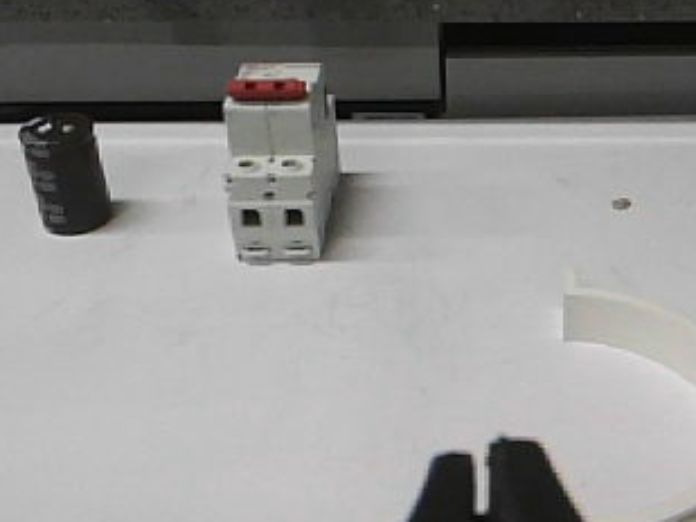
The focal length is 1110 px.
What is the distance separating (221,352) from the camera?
0.42m

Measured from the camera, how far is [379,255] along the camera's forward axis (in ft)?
1.55

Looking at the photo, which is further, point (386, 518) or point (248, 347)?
point (248, 347)

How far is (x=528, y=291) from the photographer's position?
0.44 metres

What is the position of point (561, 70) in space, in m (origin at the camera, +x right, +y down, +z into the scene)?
(0.110, -0.098, 0.560)

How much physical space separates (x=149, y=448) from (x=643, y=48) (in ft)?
1.06

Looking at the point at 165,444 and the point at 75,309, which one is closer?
the point at 165,444

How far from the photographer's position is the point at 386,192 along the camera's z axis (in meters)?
0.52

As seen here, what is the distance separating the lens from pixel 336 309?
442 mm

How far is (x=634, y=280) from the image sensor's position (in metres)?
0.44

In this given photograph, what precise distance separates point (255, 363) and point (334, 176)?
124 mm

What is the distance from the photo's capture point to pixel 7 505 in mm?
367

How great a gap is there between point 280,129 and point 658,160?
7.51 inches

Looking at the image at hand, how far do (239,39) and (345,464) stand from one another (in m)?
0.27

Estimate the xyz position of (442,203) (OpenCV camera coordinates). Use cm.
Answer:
(4.3, -2.6, 50.5)

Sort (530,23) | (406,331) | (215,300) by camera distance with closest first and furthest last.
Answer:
(406,331), (215,300), (530,23)

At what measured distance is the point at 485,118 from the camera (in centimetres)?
57.7

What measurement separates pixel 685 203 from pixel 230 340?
0.21m

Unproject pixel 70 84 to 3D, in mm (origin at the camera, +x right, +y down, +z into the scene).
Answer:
(-139, -90, 584)

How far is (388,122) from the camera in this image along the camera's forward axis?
22.74 inches

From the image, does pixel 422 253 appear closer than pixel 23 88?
Yes

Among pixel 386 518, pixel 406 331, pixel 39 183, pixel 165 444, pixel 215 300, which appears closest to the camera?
pixel 386 518

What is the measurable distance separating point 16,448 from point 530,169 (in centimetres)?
26.1
